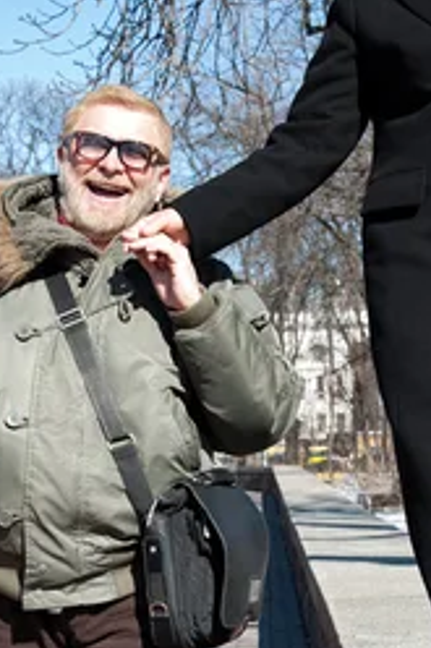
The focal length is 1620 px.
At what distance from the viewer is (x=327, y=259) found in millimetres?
30337

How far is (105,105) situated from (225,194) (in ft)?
1.06

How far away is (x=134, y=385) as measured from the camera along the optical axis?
3122 mm

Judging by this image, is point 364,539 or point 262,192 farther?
point 364,539

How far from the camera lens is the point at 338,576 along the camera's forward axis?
8723 mm

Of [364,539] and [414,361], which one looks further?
[364,539]

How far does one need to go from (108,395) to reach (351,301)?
3232cm

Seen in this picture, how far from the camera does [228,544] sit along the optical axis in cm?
300

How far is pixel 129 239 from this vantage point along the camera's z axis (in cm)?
298

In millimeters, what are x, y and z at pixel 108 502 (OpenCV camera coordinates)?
(-204, 341, 3070)

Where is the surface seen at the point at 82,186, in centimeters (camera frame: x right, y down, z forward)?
(-26, -27, 326)

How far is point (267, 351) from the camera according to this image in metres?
3.13

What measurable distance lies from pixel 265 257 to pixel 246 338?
3060 cm

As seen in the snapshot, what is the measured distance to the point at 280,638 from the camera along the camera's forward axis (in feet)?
37.0

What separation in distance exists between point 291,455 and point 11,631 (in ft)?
157

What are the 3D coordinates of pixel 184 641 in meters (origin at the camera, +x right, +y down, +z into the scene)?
(-0.06, 0.59, 2.99)

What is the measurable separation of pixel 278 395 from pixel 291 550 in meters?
11.4

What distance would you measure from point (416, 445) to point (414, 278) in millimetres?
312

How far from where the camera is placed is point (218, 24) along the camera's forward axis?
8531mm

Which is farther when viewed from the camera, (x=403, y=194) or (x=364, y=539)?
(x=364, y=539)

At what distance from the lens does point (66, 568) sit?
9.99ft
